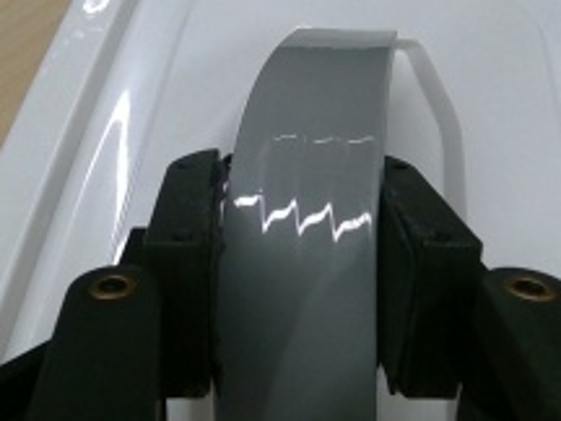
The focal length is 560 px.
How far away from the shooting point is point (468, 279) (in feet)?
0.261

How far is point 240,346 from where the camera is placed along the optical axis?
0.088 metres

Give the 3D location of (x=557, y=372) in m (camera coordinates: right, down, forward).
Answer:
(0.028, 0.016, 0.060)

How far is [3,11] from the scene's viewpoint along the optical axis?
0.344 metres

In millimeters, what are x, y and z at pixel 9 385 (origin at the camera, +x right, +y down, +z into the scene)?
(-33, 22, 68)

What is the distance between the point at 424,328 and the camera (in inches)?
3.23

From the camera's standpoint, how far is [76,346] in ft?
0.202

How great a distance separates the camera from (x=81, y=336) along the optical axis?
6.3cm

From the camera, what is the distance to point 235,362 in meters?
0.088

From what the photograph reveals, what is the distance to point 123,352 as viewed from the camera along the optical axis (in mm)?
61

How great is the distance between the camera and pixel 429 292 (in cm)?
8.0

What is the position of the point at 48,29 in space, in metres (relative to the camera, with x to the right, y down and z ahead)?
(-0.146, -0.113, 0.335)
